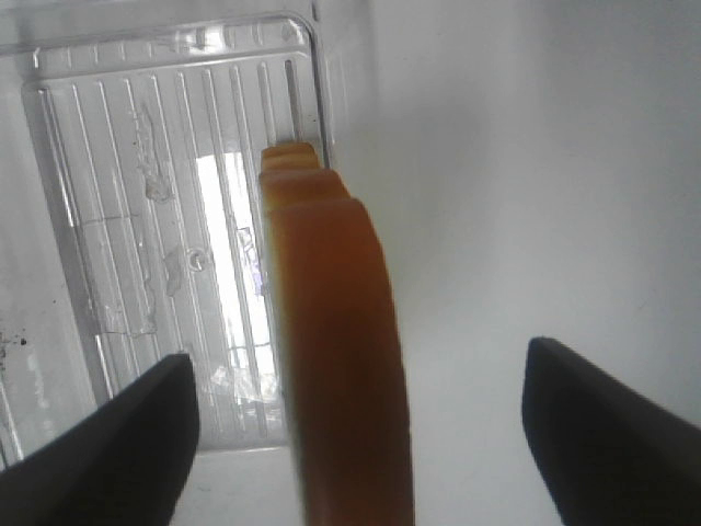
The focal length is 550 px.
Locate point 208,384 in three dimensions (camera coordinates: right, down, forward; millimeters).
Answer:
(-65, 64, 251)

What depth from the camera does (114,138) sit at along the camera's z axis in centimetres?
22.6

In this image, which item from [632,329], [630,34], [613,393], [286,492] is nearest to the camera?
[613,393]

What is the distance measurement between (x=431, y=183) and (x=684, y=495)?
6.55 inches

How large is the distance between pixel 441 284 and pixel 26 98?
7.31 inches

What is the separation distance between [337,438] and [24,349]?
0.696ft

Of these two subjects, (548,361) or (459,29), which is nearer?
(548,361)

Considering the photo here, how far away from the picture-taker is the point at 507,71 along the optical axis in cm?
21.2

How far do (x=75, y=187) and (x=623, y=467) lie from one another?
0.223 metres

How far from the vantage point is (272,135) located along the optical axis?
223 millimetres

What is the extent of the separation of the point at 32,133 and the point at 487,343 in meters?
0.210

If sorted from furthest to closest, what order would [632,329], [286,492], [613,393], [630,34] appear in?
[286,492] > [632,329] > [630,34] > [613,393]

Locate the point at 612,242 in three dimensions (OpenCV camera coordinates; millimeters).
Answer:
(108, 0, 226)

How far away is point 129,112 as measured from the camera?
0.223 meters

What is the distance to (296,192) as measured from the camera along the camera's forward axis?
0.402 feet

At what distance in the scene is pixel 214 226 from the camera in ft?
0.766

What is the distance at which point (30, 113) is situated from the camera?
0.224m

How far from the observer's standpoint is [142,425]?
92 millimetres

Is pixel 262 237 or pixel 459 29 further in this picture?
pixel 262 237

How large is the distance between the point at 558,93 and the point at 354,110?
7.9 cm

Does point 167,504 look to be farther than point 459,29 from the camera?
No

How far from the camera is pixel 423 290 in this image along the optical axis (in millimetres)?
235

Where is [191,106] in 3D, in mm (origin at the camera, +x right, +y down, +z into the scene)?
(-64, -55, 222)
